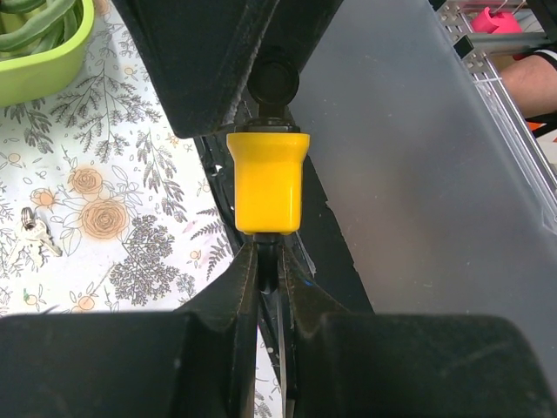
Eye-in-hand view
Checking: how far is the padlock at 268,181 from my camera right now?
11.2 cm.

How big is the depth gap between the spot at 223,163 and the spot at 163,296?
6.8 cm.

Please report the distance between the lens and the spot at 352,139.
45.6 cm.

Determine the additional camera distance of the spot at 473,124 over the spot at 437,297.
13.8 cm.

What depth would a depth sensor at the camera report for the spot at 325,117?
45.3 cm.

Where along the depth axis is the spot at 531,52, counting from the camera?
67.2 cm.

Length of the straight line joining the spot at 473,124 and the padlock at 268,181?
57.5 cm.

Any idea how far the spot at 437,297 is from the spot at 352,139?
22.8 cm.

